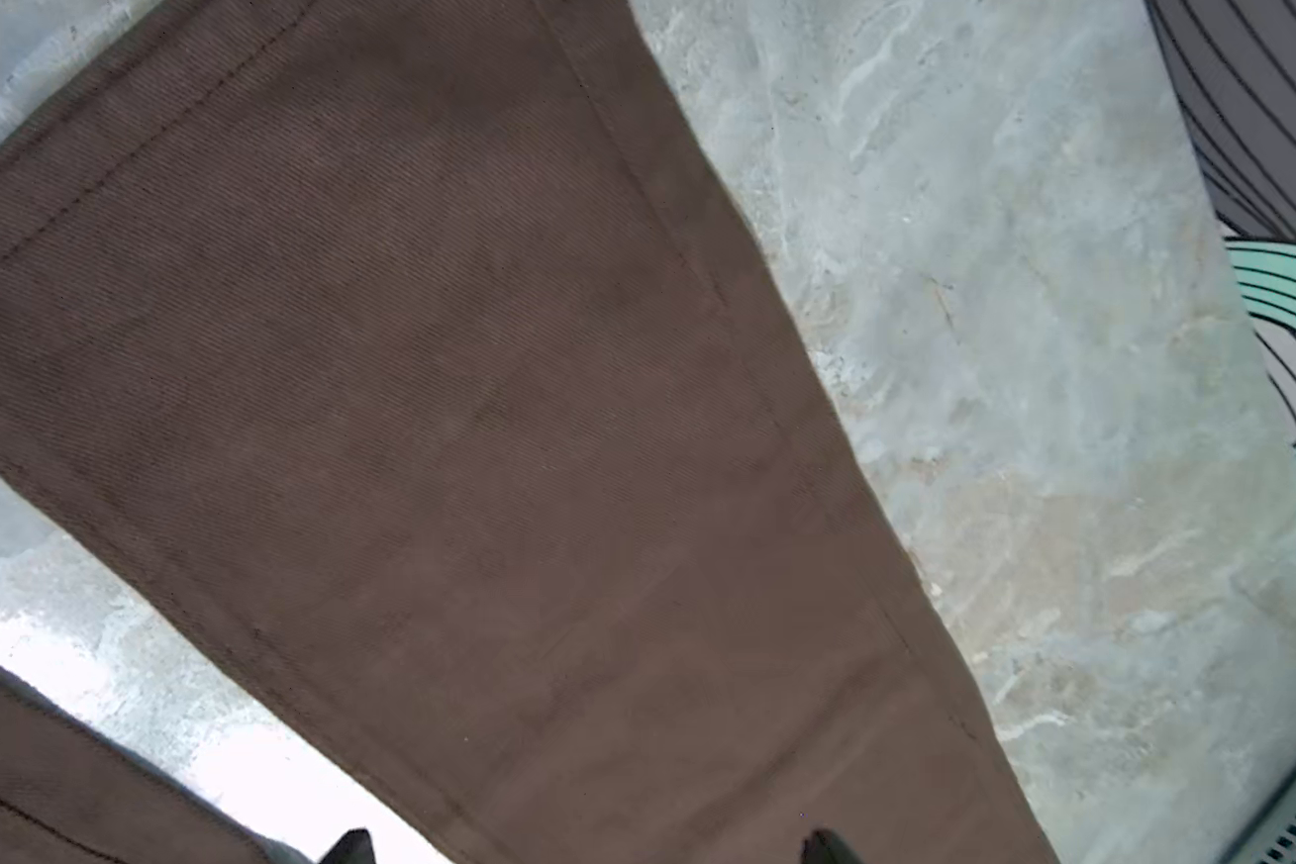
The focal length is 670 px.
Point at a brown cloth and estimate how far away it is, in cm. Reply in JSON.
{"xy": [341, 308], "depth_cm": 19.9}
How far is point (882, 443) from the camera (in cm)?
28.1
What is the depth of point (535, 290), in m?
0.22
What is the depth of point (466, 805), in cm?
25.7
